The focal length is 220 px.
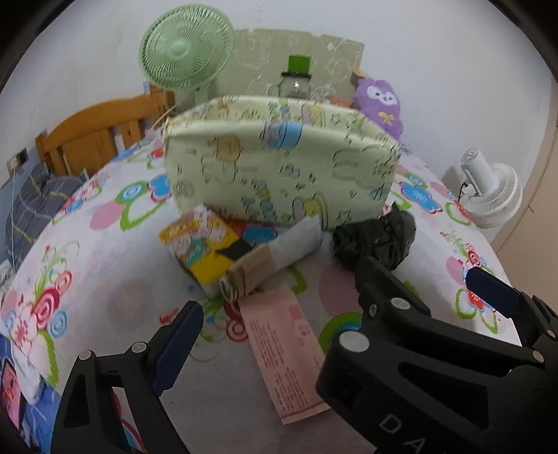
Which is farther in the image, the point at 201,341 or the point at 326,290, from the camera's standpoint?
the point at 326,290

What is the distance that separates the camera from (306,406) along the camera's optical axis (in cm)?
9.5

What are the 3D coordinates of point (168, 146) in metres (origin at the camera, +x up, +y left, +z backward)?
(0.078, 0.089, -0.141)

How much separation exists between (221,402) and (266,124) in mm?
182

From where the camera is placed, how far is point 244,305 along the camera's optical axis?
142mm

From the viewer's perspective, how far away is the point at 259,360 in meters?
0.116

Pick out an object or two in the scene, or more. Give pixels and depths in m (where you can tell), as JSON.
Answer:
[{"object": "yellow packet", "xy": [198, 244], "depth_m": 0.149}, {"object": "pink paper slip", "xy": [286, 356], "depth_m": 0.116}, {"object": "wooden headboard", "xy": [94, 139]}]

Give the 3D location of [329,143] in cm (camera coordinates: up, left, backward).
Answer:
(7.2, -3.4, -13.9)

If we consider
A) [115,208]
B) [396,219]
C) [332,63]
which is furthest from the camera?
[332,63]

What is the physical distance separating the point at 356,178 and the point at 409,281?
0.105m

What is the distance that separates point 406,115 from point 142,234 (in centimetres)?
76.2

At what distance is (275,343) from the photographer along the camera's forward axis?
12.1 centimetres

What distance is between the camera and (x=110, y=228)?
0.190 m

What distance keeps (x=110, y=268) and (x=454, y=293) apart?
0.338 m

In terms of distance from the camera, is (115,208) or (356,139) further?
(115,208)

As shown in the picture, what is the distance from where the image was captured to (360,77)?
444mm

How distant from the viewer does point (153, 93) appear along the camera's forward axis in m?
0.454

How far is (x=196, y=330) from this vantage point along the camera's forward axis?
92 millimetres
